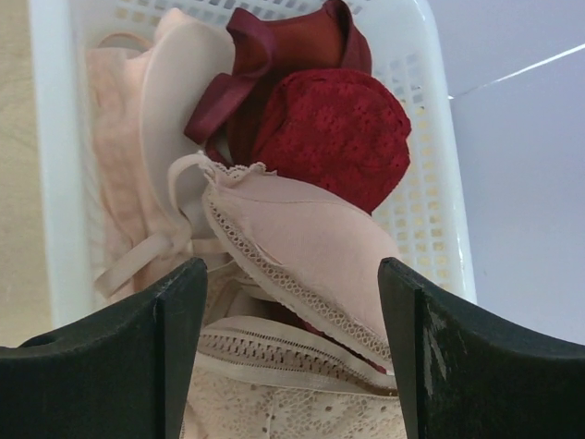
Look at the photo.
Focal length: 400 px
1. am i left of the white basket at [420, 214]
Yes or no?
Yes
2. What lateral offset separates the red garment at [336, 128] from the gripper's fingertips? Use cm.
Lining my fingers up with the red garment at [336, 128] takes a sideways move of 2.7 cm right.
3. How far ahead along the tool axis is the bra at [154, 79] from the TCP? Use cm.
Counting only the direction the gripper points, the bra at [154, 79] is ahead of the jaw tips by 11.4 cm.
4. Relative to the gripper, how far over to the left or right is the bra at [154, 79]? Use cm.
The lateral offset of the bra at [154, 79] from the gripper fingertips is 7.5 cm left.
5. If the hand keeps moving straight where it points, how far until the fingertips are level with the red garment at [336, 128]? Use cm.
Along the gripper's pointing direction, the red garment at [336, 128] lies ahead of the fingertips by 12.2 cm.
